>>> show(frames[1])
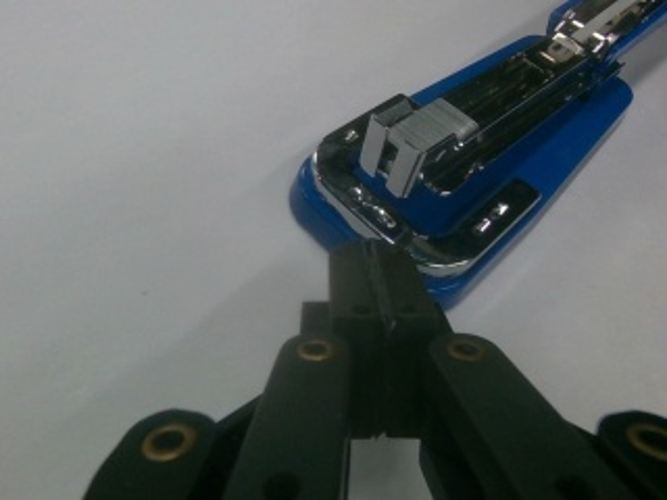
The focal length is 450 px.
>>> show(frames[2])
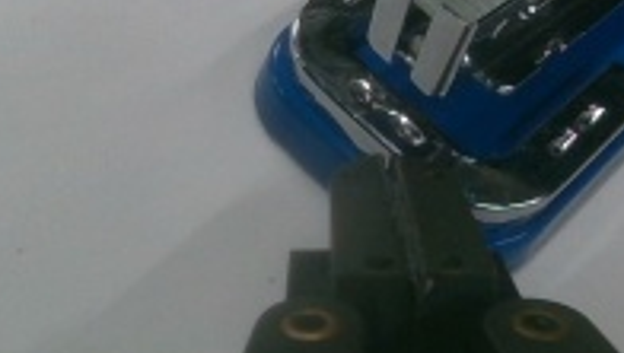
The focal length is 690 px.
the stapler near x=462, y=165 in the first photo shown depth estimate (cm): 11
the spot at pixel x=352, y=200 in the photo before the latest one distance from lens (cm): 12
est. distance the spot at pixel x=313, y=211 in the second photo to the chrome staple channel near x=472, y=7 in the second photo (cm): 4
